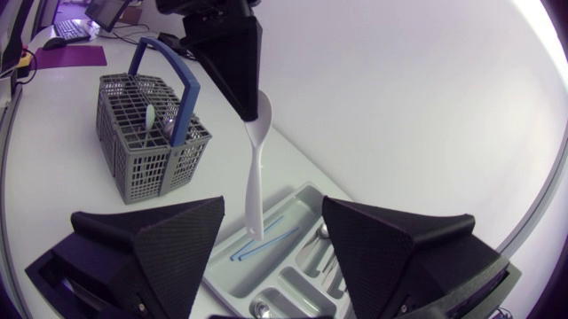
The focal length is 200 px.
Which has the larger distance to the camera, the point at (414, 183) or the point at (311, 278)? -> the point at (414, 183)
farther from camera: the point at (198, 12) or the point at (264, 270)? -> the point at (264, 270)
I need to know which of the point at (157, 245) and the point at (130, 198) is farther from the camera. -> the point at (130, 198)
